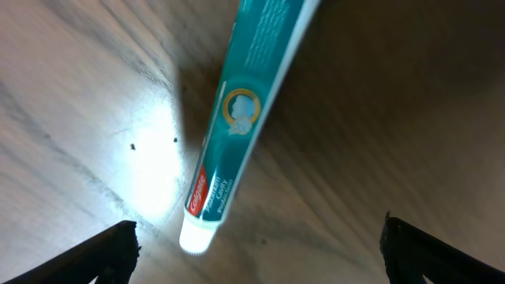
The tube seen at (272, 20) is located 7.8 cm from the end effector's fingertips.
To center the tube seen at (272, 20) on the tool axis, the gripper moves 0.7 cm right and 7.1 cm up.
